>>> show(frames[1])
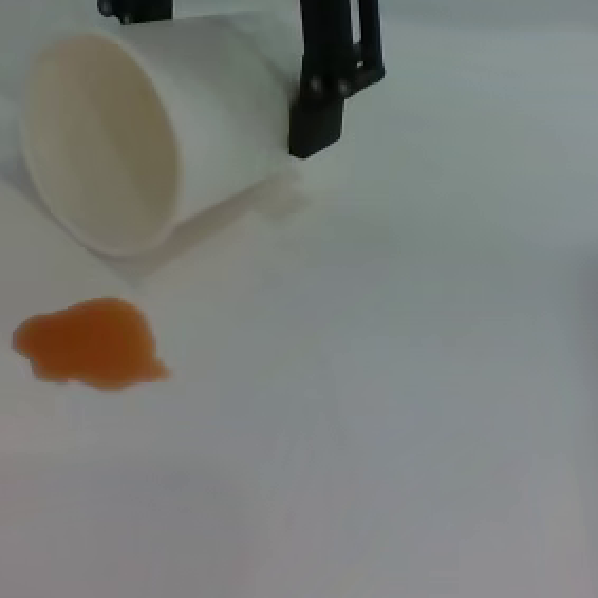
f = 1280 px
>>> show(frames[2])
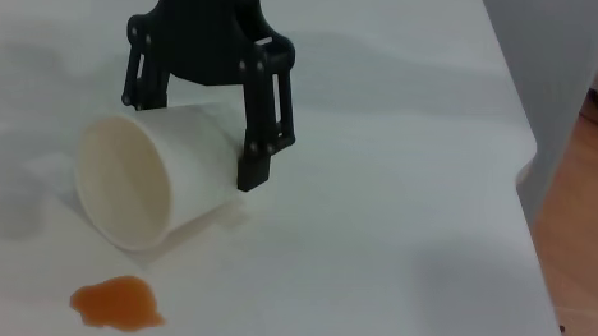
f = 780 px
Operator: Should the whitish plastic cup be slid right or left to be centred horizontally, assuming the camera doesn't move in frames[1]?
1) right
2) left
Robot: 1) right
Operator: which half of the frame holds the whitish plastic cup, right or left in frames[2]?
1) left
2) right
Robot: 1) left
